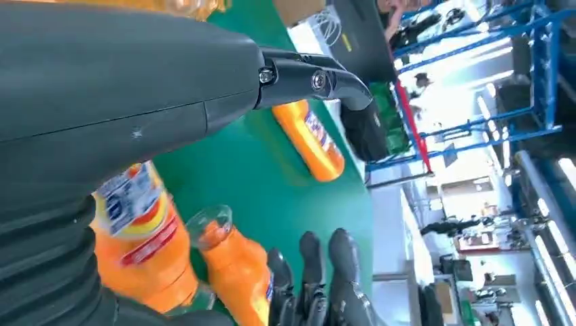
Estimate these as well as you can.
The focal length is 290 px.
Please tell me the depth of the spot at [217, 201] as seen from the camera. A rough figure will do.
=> 40 cm.
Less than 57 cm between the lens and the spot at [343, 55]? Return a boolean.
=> False
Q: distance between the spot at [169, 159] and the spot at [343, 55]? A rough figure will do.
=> 82 cm.
